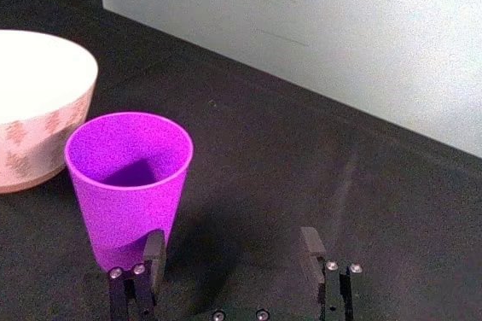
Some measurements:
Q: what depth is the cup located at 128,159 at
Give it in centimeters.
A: 21.5
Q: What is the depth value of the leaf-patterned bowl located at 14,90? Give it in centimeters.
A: 29.2
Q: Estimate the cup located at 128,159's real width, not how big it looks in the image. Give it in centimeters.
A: 5.6
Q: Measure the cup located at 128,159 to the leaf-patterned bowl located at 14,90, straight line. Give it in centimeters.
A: 14.9
